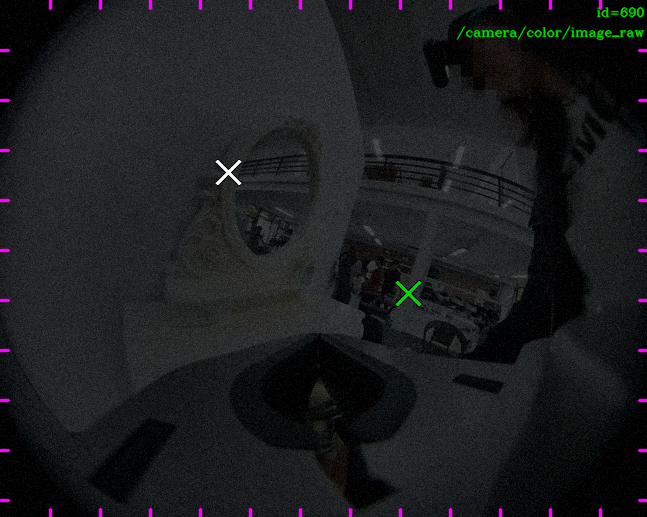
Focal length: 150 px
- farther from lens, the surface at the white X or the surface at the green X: surface at the green X
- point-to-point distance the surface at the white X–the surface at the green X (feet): 9.7
